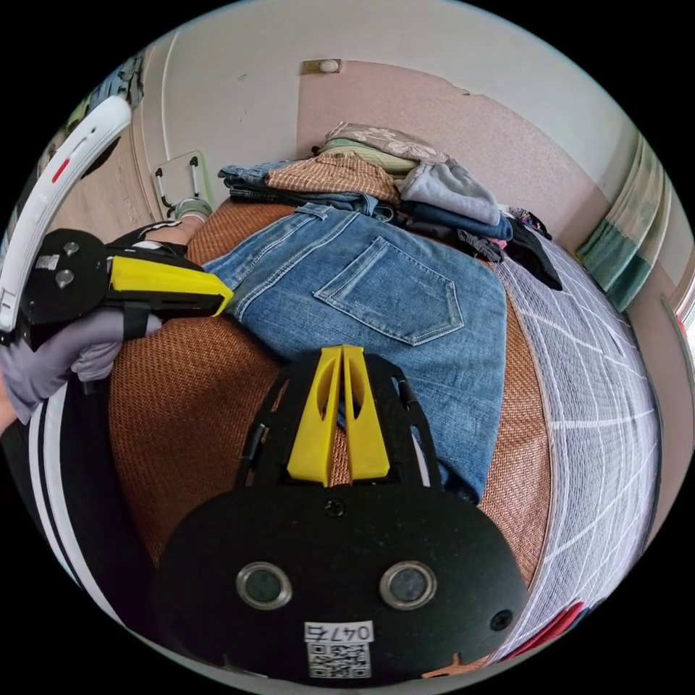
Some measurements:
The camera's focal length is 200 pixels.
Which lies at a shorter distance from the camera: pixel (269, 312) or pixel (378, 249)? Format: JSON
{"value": "pixel (269, 312)"}
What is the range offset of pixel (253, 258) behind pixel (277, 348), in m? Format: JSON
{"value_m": 0.051}
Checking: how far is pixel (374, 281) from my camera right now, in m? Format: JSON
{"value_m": 0.270}
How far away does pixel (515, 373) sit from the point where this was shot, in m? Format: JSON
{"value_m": 0.255}
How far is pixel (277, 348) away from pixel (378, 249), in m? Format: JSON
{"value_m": 0.219}
